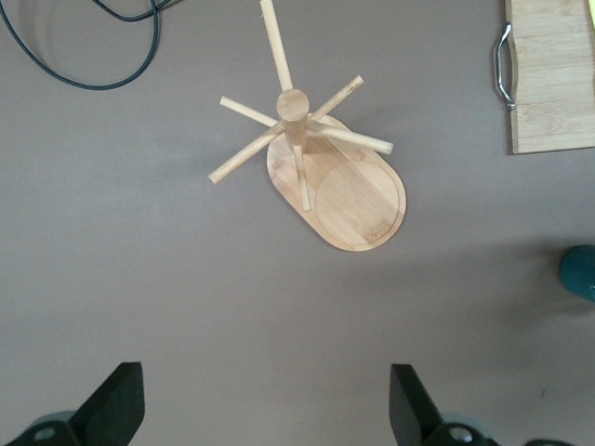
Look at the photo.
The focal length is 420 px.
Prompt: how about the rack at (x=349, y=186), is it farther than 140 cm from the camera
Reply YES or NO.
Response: NO

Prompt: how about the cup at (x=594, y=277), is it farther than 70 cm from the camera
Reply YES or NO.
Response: NO

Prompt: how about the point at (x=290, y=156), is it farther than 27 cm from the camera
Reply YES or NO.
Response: YES

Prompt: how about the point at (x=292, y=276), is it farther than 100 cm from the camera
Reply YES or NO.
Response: NO

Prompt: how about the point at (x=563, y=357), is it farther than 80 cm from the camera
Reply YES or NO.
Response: NO

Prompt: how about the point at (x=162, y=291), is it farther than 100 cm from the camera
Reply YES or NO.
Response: NO

